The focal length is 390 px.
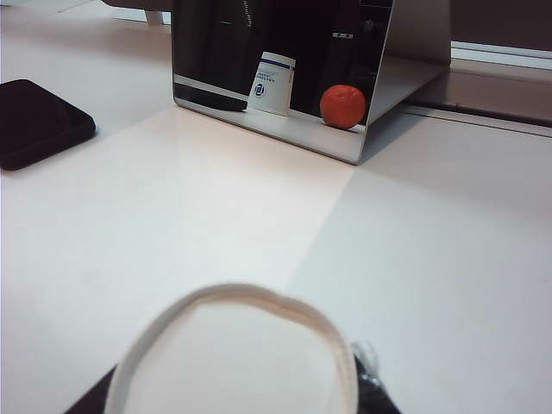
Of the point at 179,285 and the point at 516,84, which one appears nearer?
the point at 179,285

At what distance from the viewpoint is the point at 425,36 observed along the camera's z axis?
38.4cm

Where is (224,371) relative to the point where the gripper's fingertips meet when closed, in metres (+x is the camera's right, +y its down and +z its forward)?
(-0.004, 0.002, -0.004)

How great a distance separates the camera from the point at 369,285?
20.8 cm

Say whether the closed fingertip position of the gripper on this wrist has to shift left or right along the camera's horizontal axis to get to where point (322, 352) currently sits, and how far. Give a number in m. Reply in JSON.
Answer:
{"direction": "right", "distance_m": 0.019}

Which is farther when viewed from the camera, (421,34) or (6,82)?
(6,82)

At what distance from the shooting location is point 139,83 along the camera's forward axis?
1.379 ft

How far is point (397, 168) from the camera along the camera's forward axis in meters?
0.288

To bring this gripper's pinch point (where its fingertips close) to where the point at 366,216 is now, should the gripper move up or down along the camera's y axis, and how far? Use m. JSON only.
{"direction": "up", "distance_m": 0.030}

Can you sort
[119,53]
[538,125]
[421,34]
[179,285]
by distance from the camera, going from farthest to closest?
1. [119,53]
2. [421,34]
3. [538,125]
4. [179,285]

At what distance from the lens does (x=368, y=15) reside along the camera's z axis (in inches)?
10.08

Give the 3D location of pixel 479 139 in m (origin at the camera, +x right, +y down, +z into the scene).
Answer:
(0.159, -0.053, 0.316)

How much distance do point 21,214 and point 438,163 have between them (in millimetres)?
292

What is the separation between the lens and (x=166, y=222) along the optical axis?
0.250m

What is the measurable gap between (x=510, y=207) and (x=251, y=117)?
20.4 cm

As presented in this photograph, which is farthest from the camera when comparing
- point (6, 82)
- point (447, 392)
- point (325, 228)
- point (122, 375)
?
point (6, 82)

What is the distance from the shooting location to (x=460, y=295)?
202 millimetres

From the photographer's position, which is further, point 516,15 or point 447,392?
point 516,15

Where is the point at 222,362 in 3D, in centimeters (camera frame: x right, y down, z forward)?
(-1.4, 3.7, 9.4)

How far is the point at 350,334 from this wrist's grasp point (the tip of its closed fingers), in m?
0.103

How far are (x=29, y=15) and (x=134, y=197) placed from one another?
0.584 meters

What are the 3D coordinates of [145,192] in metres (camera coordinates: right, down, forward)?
(-0.095, -0.009, 0.275)

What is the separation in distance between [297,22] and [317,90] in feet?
0.163

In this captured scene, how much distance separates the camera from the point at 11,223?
0.832 ft

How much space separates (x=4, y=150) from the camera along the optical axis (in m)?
0.303

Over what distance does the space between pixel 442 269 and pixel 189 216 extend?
15.5 cm

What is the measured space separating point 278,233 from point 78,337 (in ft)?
0.385
